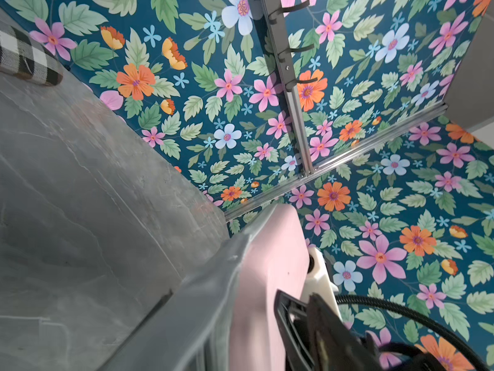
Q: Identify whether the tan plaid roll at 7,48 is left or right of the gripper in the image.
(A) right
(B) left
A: (B)
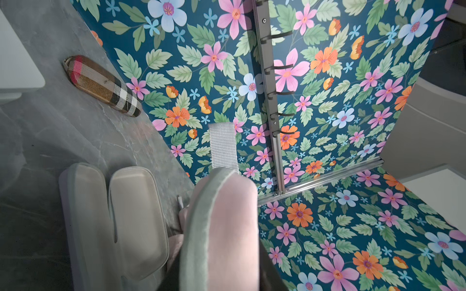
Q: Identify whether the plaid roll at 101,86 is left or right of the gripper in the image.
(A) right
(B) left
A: (B)
